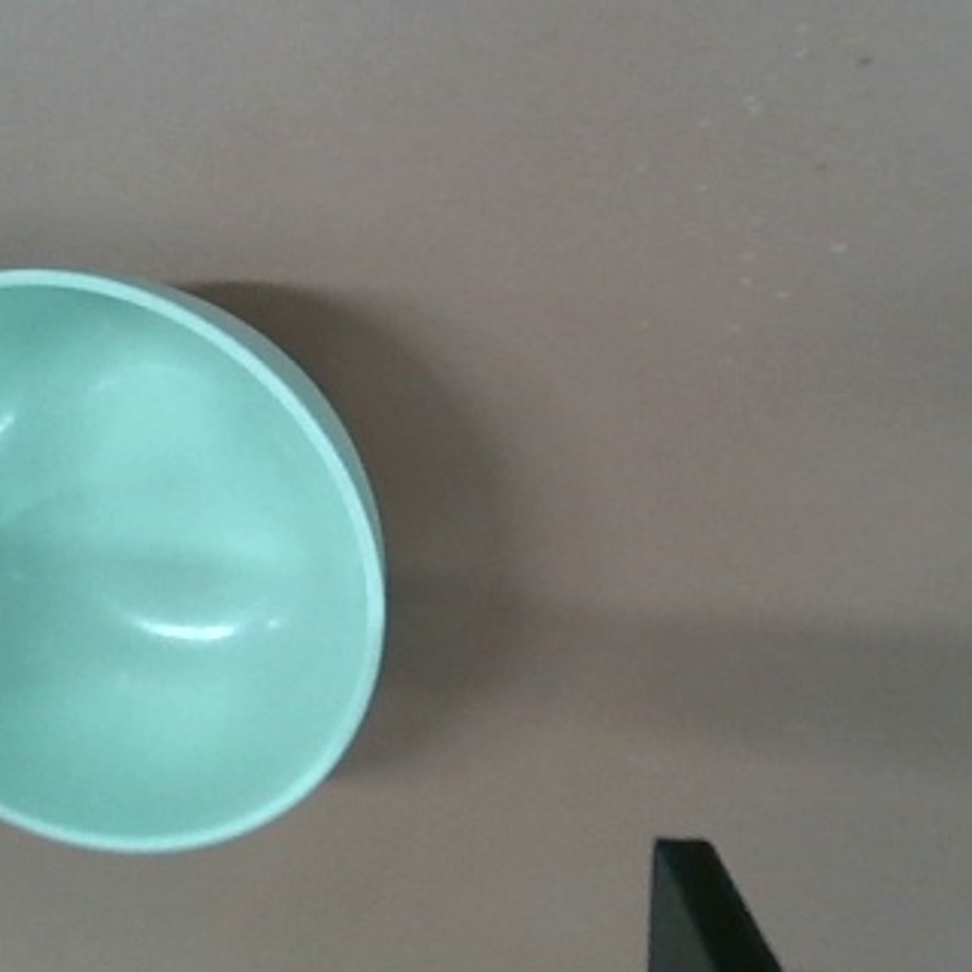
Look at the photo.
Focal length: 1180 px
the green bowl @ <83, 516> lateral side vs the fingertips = left
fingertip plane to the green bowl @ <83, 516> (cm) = 14.3
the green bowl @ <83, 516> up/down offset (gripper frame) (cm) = up 2.3
